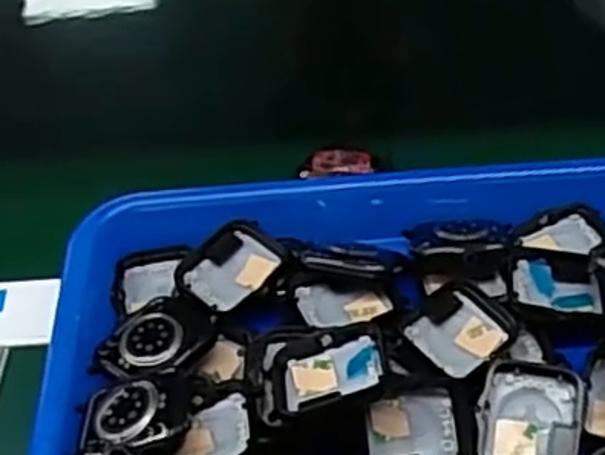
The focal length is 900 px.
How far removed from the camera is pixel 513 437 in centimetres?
32.8

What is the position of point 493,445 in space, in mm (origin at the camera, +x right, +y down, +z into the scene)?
(70, 80, 328)

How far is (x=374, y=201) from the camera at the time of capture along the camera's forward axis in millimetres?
424

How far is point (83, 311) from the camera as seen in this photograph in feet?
1.20

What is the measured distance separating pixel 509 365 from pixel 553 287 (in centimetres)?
5.3

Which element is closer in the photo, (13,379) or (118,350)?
(118,350)

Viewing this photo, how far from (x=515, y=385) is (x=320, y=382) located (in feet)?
0.24

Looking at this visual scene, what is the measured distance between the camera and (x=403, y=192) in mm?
427

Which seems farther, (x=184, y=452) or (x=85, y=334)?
(x=85, y=334)

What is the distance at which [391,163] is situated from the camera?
1274 millimetres

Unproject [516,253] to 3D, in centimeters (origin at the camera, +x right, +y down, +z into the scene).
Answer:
(9.1, 1.1, 37.9)

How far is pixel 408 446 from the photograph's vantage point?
32.4 cm

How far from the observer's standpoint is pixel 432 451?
328 millimetres

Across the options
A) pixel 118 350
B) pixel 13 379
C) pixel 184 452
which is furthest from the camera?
pixel 13 379

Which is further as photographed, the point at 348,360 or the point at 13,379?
the point at 13,379

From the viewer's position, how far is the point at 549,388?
333 mm

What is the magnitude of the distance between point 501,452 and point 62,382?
6.45 inches

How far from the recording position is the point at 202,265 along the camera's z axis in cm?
38.7

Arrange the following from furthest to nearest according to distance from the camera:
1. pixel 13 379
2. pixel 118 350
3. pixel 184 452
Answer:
pixel 13 379, pixel 118 350, pixel 184 452

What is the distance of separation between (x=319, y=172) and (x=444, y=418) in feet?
0.58

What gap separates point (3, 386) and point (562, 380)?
23.5cm

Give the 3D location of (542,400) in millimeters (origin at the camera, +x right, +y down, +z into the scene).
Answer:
(90, 65, 334)

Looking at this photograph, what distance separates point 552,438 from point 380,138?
0.95m
